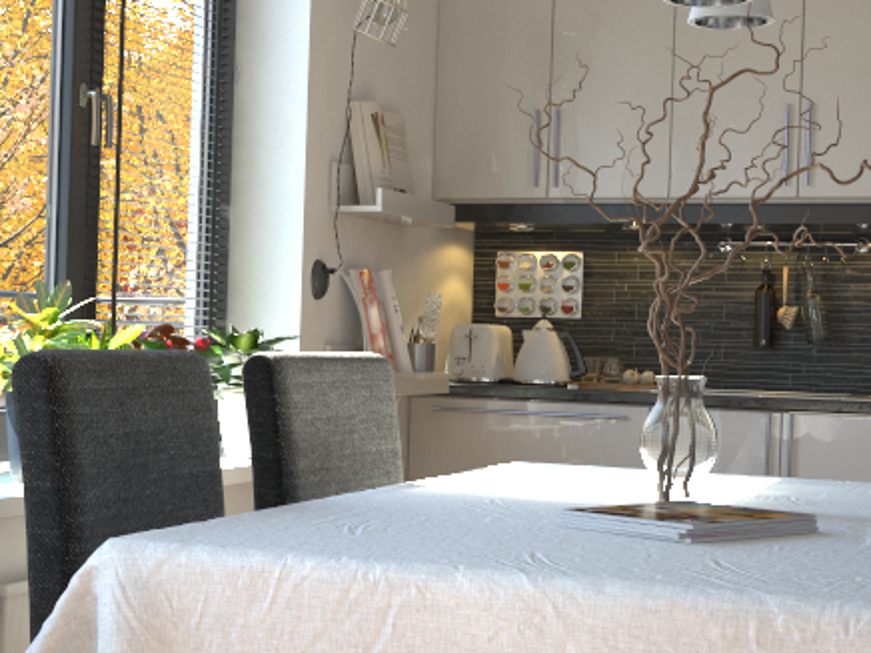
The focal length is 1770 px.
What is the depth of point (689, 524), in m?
2.204
